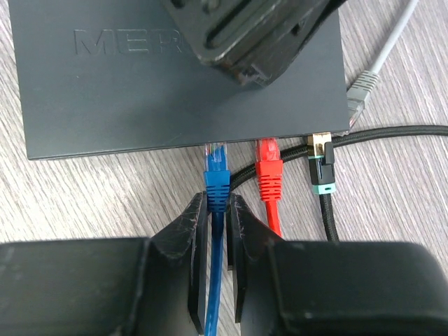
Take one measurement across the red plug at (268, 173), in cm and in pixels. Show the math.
Physical span ≈ 4.6 cm
Opposite edges: (268, 223), (269, 138)
Span in the image = √((269 − 268)² + (223 − 138)²) = 85 px
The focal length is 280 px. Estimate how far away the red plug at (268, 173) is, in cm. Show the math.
Depth = focal length × physical span ÷ span in the image = 280 × 4.6 ÷ 85 = 15.2 cm
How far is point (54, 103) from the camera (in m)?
0.12
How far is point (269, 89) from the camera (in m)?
0.14
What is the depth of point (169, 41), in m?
0.13
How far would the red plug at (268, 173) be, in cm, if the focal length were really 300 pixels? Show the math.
Depth = focal length × physical span ÷ span in the image = 300 × 4.6 ÷ 85 = 16.2 cm
